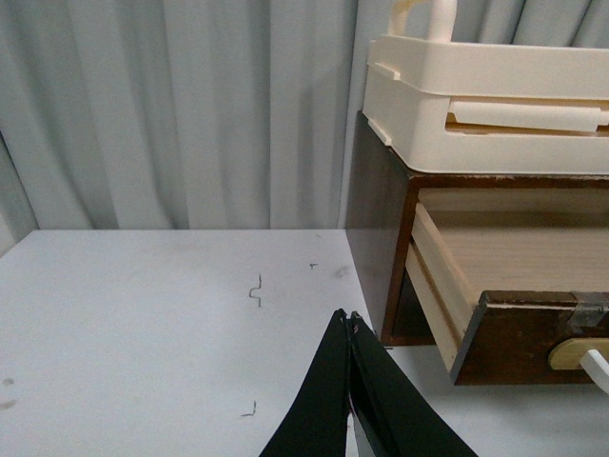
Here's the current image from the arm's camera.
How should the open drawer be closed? Push its front in gently and evenly, keeping the gripper clear of the gap.
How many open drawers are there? One open drawer.
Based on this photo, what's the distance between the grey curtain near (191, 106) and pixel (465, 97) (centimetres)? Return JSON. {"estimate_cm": 39}
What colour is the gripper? Black.
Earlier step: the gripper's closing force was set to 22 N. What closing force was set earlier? The closing force was set to 22 N.
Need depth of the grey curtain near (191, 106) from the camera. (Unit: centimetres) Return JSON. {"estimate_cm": 55}
